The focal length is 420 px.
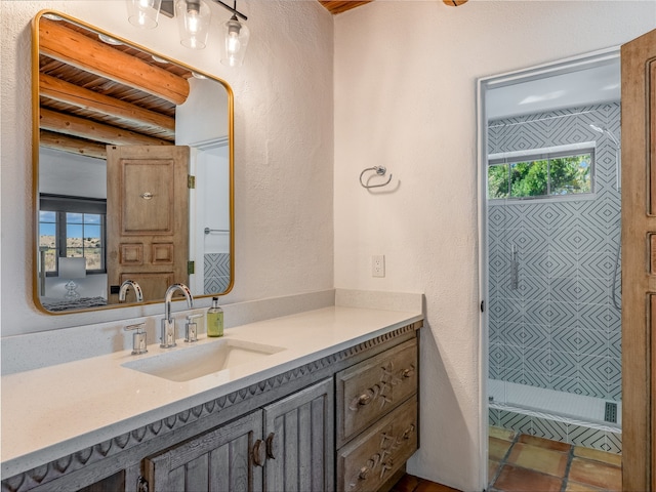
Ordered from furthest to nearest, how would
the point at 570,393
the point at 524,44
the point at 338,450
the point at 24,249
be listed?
the point at 570,393 → the point at 524,44 → the point at 338,450 → the point at 24,249

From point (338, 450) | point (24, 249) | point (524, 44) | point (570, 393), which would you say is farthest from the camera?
point (570, 393)

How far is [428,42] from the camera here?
7.06ft

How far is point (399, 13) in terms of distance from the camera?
2232 mm

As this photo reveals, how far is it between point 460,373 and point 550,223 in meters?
1.88

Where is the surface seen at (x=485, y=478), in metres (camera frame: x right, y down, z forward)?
(0.75, 1.11, 2.03)

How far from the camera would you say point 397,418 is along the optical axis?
1910 mm

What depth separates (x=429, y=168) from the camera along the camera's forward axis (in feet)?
7.01

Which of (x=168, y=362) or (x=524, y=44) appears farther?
(x=524, y=44)

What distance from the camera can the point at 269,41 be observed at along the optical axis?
2.02 m

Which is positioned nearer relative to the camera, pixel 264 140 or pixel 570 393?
pixel 264 140

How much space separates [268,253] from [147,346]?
74 centimetres

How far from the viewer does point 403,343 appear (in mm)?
1973

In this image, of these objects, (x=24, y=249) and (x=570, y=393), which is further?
(x=570, y=393)

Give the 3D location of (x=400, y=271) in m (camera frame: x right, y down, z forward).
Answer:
(0.38, 0.13, 2.21)

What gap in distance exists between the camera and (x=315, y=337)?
157cm

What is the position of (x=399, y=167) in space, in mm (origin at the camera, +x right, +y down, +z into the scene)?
(374, -411, 2229)

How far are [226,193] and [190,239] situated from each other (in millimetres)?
265

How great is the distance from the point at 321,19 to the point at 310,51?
24cm

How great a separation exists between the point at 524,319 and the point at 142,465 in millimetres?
3185

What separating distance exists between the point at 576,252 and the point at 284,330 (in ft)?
8.48

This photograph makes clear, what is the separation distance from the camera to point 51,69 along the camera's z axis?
125 cm

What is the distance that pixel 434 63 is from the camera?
213cm
